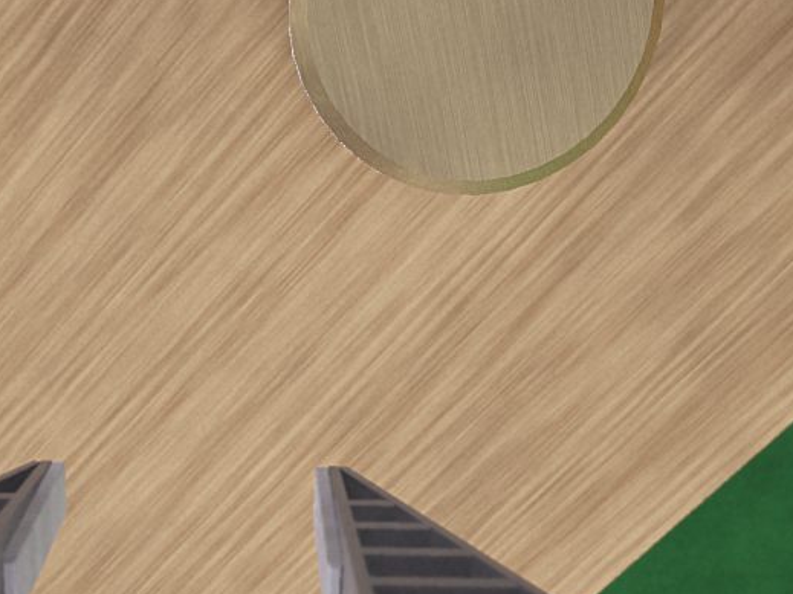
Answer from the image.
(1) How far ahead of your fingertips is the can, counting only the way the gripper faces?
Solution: 81 mm.
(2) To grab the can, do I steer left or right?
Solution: Right.
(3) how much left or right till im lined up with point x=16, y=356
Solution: Left: 60 mm.
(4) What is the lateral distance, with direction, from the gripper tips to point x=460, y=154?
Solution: Right: 57 mm.
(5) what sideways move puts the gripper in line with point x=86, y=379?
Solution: Left: 40 mm.
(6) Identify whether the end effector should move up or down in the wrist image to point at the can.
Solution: Up.
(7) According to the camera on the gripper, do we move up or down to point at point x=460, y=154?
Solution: Up.
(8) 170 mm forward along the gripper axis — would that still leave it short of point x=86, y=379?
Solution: No.
